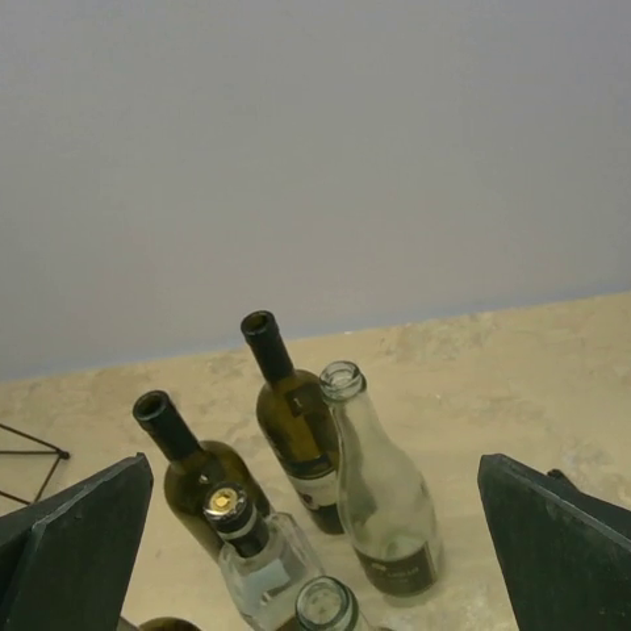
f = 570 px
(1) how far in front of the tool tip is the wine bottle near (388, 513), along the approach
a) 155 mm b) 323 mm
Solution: a)
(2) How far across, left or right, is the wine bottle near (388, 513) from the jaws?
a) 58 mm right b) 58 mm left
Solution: a)
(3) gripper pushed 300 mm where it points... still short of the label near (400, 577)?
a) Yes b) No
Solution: b)
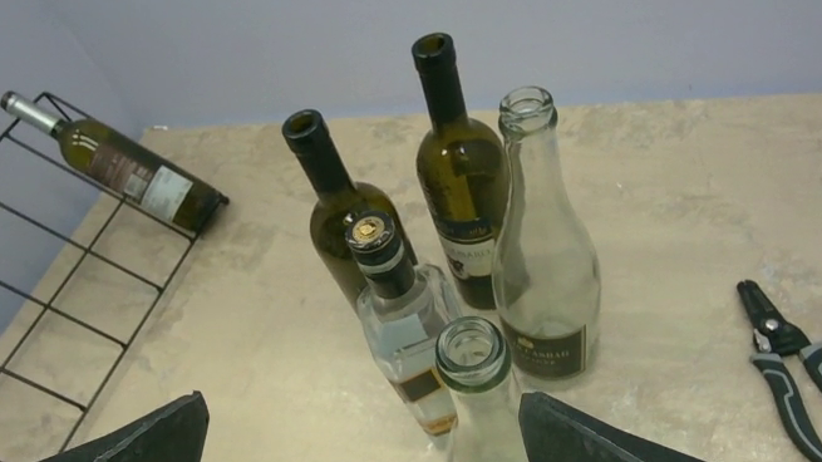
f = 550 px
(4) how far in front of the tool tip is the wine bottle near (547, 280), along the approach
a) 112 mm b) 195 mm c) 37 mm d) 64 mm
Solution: b)
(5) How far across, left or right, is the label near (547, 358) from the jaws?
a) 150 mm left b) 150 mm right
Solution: b)
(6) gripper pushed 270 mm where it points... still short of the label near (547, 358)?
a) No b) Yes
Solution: a)
